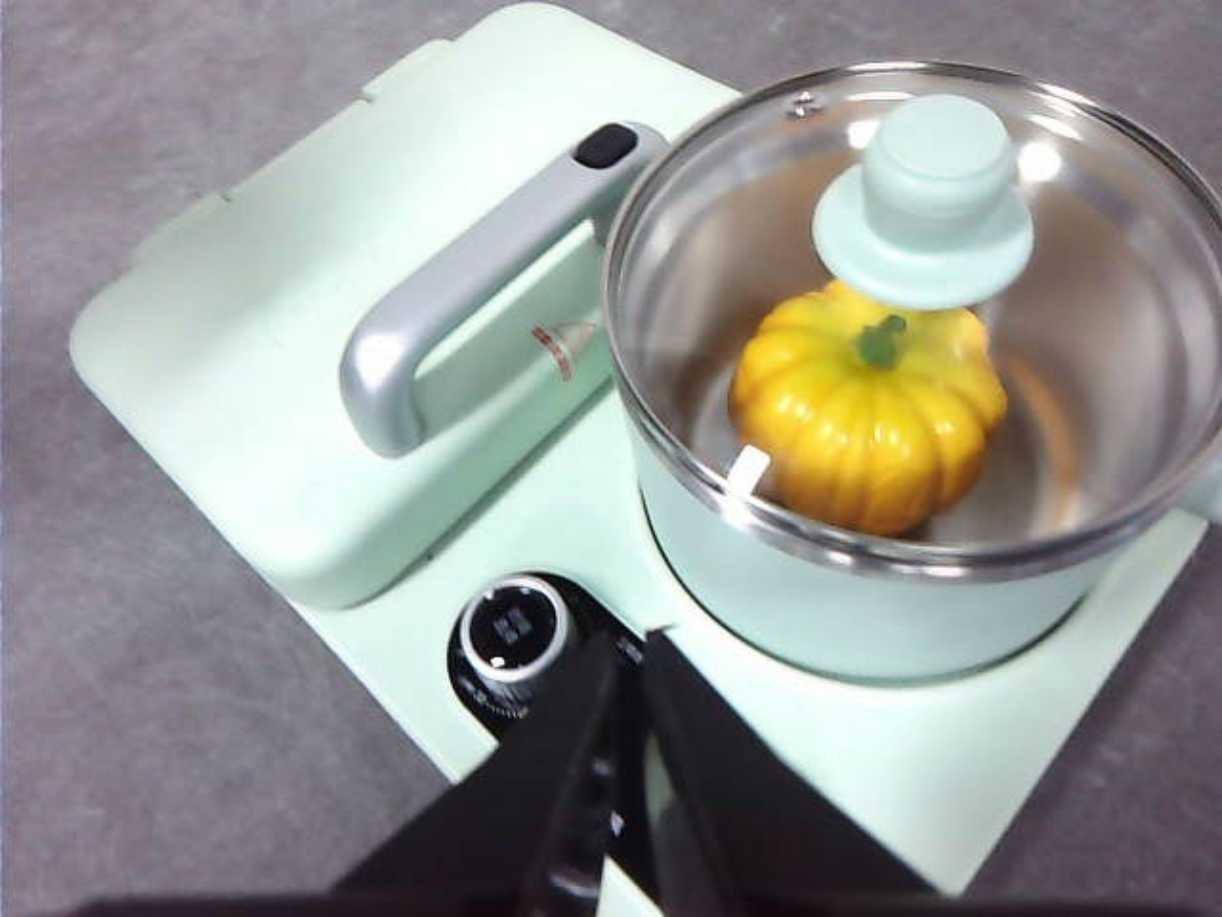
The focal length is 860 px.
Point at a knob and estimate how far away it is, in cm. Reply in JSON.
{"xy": [516, 629], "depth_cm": 25.5}
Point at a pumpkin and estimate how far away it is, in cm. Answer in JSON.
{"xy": [871, 402], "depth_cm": 24.7}
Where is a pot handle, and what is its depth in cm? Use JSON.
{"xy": [587, 180], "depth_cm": 27.6}
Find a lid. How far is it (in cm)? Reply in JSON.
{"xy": [995, 438], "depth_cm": 26.0}
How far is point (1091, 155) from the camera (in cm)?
23.1
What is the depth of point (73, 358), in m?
0.320
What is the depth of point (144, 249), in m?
0.352
